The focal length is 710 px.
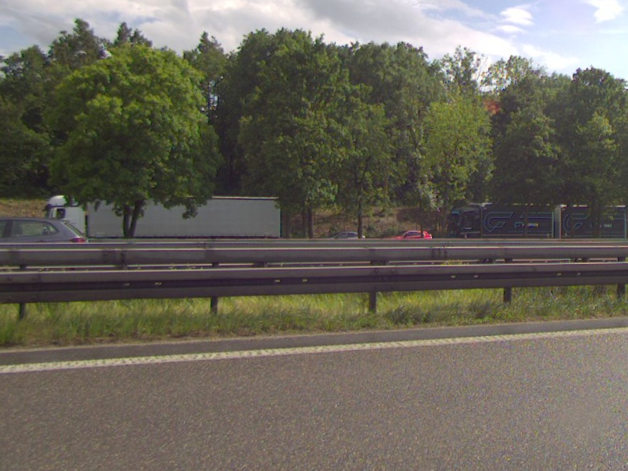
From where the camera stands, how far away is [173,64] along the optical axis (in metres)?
35.6

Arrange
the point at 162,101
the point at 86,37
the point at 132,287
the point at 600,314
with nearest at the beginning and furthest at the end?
the point at 132,287
the point at 600,314
the point at 162,101
the point at 86,37

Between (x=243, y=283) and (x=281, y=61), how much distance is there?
3265 cm

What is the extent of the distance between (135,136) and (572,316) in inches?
1130

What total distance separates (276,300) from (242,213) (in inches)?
1841

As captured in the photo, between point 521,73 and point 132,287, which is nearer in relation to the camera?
point 132,287

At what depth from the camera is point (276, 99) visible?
38.6 m

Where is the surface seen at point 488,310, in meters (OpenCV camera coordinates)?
(2.27, 0.94, 9.03)

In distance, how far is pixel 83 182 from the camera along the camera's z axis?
3397 cm

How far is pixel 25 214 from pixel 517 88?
48.7 metres

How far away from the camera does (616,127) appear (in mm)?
44588

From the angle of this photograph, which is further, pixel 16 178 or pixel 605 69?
pixel 16 178

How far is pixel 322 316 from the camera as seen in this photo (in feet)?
27.5

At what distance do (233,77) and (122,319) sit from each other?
248ft

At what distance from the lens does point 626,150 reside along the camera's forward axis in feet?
142

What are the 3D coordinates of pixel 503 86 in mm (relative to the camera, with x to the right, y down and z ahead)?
(21062, -15850, 75991)

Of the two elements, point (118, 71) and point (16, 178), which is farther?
point (16, 178)

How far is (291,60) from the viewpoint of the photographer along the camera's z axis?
1524 inches

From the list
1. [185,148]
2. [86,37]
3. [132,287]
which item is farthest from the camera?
[86,37]

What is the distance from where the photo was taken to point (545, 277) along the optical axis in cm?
949

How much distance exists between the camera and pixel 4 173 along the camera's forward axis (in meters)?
74.2

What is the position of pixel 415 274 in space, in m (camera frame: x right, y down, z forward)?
(1.30, 0.47, 8.96)

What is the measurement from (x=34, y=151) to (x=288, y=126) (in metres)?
46.1
